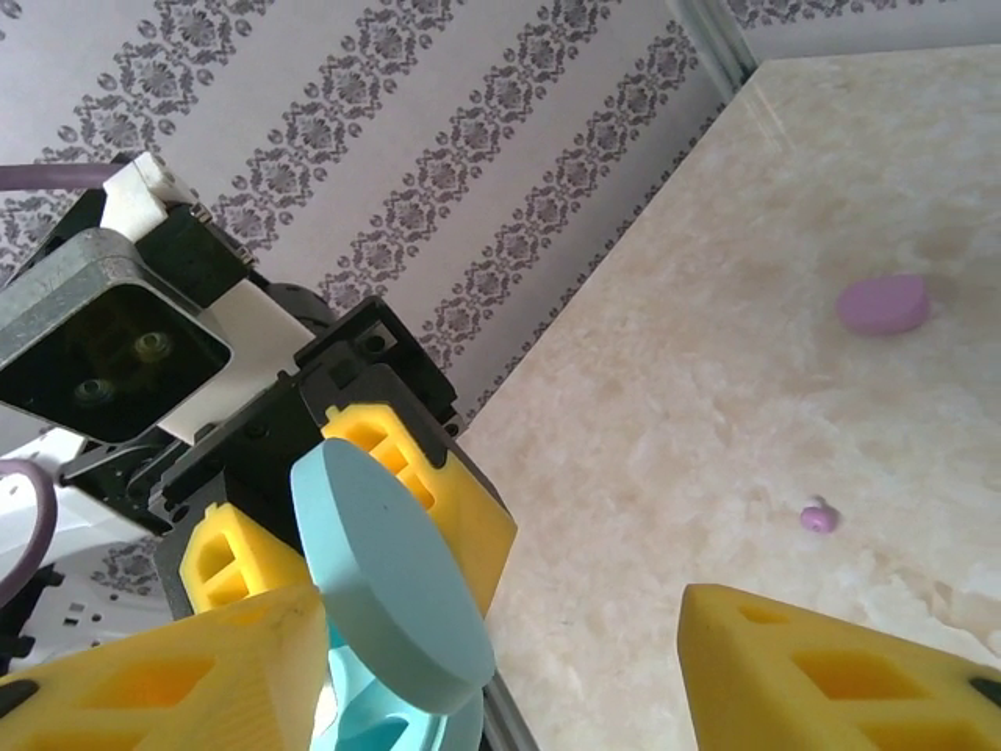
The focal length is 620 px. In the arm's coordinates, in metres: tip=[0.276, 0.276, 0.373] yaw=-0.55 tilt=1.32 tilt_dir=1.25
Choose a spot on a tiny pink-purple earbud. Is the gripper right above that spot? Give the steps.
Tiny pink-purple earbud: at (818, 517)
Spot straight below the gripper: below the image
Error right in the image ≈ -0.014 m
Error up in the image ≈ 0.187 m
Image right, in the arm's axes = (cos(yaw), sin(yaw)) = (cos(-0.55), sin(-0.55)) = (0.853, -0.523)
Image up, in the arm's axes = (-sin(yaw), cos(yaw)) = (0.523, 0.853)
Move = error right × image right + error up × image up = -0.014 × (0.853, -0.523) + 0.187 × (0.523, 0.853) = (0.086, 0.167) m
Target = tip + move = (0.276, 0.276) + (0.086, 0.167) = (0.362, 0.443) m
Length of the move = √(0.086² + 0.167²) = 0.188 m
Lined up (within 0.02 m)? 0.188 ≥ 0.02, so no
